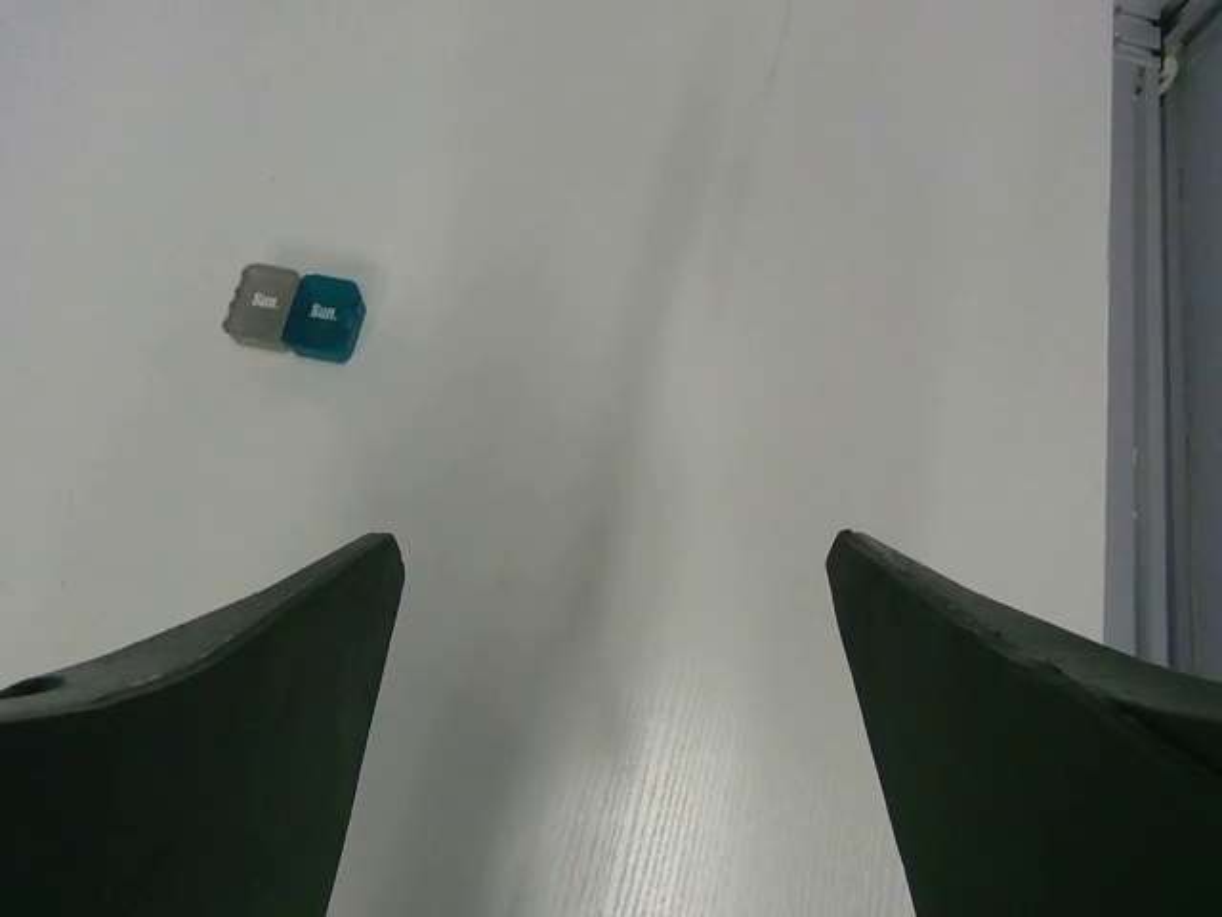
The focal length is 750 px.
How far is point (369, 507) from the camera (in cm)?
34.9
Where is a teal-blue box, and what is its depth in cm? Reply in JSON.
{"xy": [329, 306], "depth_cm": 35.6}
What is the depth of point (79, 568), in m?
0.33
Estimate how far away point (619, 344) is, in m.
0.39
